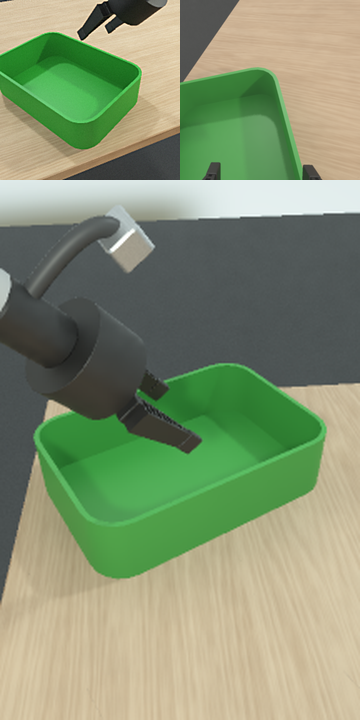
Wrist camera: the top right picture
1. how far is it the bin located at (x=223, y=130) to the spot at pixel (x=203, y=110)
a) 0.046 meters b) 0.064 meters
b
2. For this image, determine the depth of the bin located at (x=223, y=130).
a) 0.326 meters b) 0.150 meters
a
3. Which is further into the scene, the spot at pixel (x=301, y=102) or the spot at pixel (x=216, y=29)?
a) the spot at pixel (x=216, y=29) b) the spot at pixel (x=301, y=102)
a
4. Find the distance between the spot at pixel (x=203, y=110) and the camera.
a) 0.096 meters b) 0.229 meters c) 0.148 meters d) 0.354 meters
d
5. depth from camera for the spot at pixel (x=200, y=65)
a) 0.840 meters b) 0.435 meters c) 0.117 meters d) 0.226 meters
b
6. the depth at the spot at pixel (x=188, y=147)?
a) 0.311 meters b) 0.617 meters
a
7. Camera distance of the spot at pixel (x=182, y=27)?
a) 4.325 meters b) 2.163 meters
b
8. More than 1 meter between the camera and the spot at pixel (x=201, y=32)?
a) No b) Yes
b
